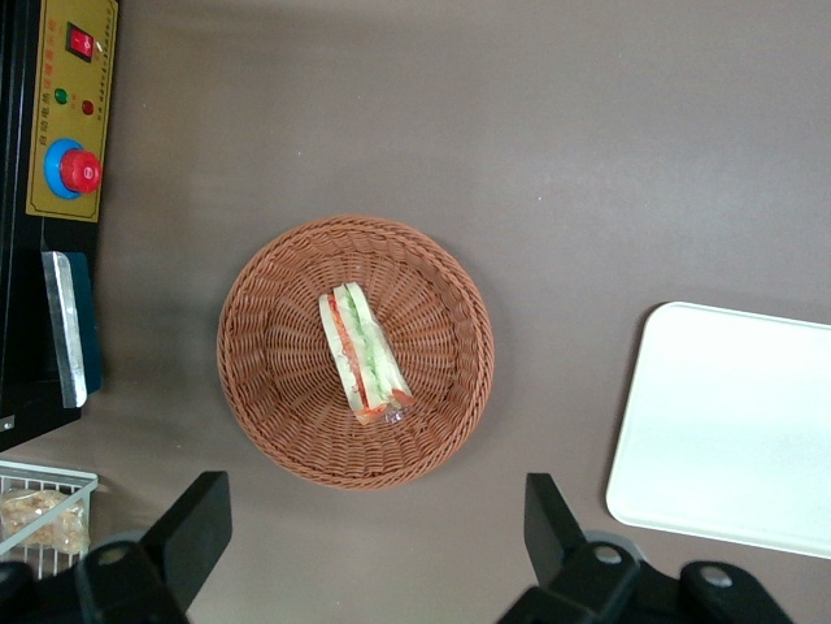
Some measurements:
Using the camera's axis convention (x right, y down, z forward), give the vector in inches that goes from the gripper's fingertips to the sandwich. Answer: (-1.8, -0.7, 13.2)
